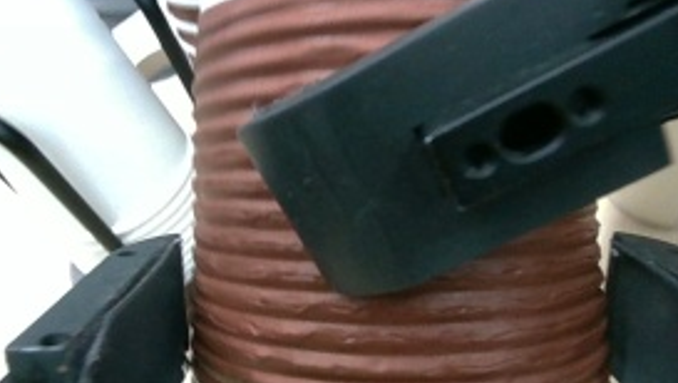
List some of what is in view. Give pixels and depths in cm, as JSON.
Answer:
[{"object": "cup", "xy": [386, 374], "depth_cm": 6.3}]

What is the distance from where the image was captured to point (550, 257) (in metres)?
0.065

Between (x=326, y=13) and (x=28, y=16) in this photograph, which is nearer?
(x=326, y=13)

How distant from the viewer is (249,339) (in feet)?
0.225

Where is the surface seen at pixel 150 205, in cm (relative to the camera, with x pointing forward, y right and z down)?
(21.5, -7.5, 0.6)

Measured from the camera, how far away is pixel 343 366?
0.208ft

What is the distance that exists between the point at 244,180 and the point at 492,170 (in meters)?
0.031

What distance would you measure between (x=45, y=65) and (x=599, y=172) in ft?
0.567

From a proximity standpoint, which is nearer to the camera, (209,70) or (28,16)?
(209,70)

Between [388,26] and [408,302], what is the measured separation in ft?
0.116

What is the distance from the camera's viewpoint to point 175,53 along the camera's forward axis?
0.680ft

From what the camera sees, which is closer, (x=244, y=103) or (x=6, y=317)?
(x=244, y=103)

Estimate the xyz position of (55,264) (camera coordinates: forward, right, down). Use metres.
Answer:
(0.293, -0.153, 0.040)

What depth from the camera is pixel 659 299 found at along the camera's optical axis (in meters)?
0.071

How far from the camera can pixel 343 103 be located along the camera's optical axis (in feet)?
0.167

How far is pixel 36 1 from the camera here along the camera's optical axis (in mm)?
168

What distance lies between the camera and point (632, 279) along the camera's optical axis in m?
0.076
